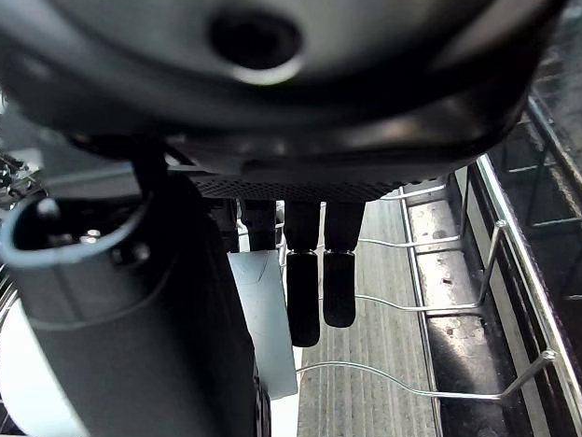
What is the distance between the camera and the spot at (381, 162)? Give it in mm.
66 millimetres.
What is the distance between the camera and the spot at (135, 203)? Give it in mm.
54 millimetres.
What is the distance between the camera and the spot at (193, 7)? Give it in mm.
44 millimetres.
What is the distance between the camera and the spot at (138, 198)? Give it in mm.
54 millimetres.
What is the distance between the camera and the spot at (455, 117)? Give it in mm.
60 millimetres.
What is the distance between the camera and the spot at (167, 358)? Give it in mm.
57 millimetres.
